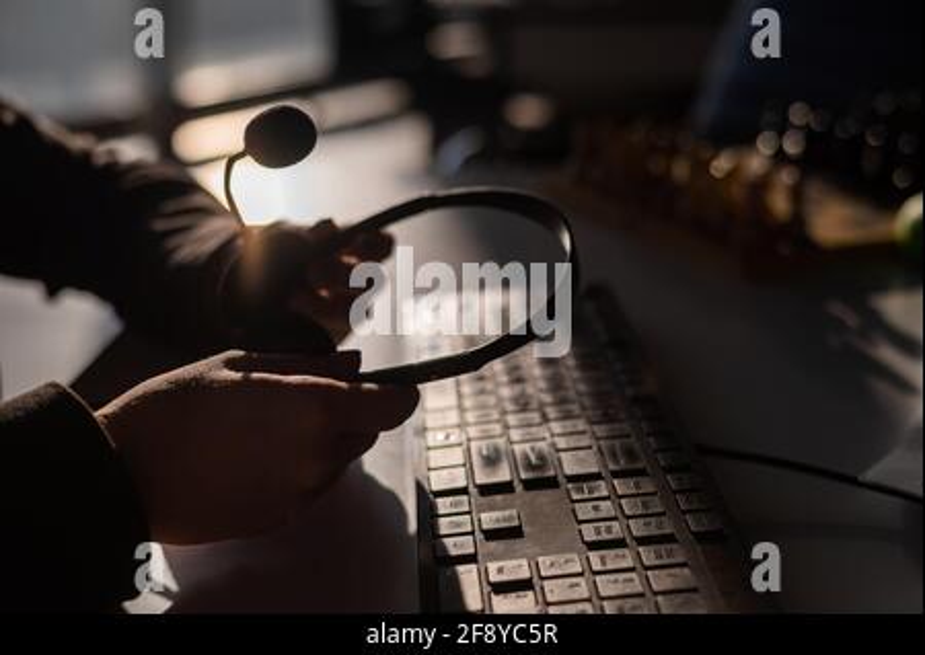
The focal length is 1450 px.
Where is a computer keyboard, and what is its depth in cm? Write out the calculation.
Pixel: (568, 489)
Endpoints: (420, 411), (761, 604)
Span in the image = √((761 - 420)² + (604 - 411)²) = 392 px
Actual span ≈ 17.2 cm
Depth = focal length × actual span / span in the image = 1450 × 17.2 / 392 = 63.6 cm
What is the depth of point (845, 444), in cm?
74.2
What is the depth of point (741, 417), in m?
0.774
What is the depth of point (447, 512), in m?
0.632
